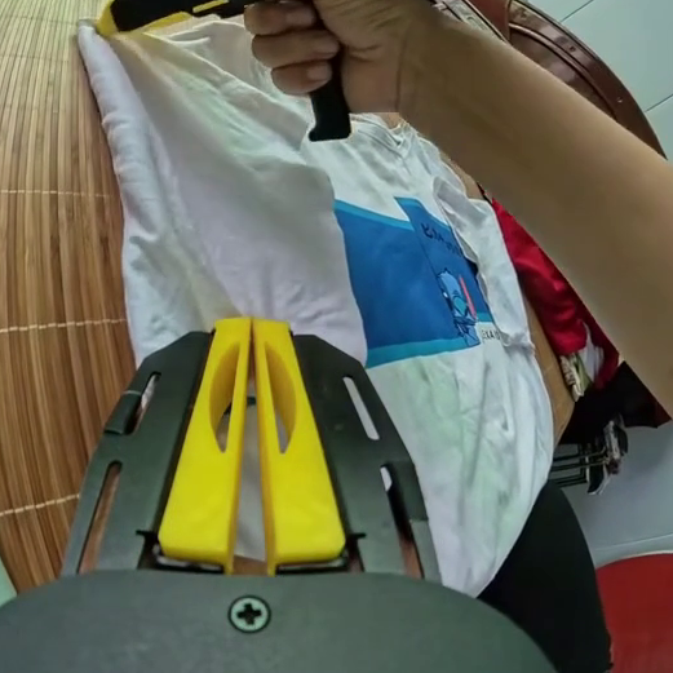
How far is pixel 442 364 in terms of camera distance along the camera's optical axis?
360 mm

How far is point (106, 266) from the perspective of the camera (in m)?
0.156

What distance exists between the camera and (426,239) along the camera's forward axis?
44.0 centimetres

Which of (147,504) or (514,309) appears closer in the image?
(147,504)

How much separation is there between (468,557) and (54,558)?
324 mm

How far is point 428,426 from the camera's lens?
0.304m

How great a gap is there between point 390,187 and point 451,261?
0.123 metres

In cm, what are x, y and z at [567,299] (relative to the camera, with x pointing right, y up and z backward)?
(54.0, 8.1, -77.2)

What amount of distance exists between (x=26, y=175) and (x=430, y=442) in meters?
0.340

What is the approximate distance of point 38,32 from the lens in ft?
0.499

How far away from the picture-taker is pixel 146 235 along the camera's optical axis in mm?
163

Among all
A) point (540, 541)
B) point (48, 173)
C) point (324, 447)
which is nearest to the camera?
point (324, 447)

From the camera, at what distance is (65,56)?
0.167m

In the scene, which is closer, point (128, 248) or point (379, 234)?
point (128, 248)

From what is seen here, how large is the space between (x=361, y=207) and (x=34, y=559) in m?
0.372

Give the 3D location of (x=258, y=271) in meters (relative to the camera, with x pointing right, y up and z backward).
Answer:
(-0.046, 0.039, -0.215)

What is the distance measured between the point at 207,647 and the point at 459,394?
352mm

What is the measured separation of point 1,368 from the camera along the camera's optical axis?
4.21 inches

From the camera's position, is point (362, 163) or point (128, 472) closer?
point (128, 472)

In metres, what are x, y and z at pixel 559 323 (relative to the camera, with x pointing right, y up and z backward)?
(0.528, 0.027, -0.790)

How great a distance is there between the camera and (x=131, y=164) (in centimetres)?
17.0

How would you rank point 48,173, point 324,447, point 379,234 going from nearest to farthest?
point 324,447 < point 48,173 < point 379,234

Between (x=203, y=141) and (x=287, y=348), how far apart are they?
0.182 m
